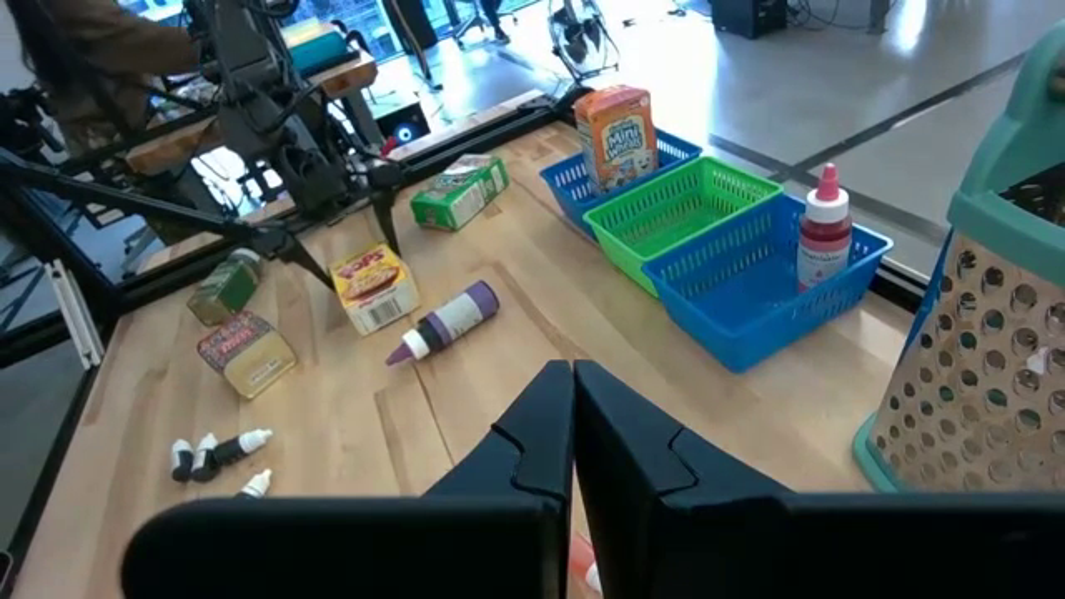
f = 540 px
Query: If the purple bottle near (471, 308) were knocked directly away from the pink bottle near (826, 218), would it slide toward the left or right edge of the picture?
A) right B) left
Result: B)
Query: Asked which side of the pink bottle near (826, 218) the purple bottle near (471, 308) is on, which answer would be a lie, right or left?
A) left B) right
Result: B)
